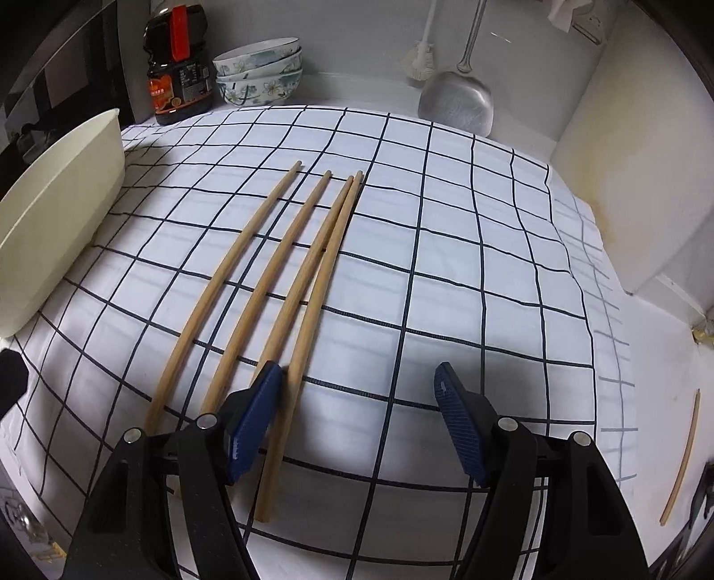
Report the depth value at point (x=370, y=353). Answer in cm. 13.3 centimetres or so.
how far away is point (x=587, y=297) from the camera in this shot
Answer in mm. Depth: 169 millimetres.
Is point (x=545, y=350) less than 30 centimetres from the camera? Yes
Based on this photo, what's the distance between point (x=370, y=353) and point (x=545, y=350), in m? Estimated: 0.112 metres.
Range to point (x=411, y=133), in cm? Roughly 23.9 centimetres.
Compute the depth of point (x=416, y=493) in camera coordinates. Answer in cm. Roughly 9.9 centimetres from the viewpoint.
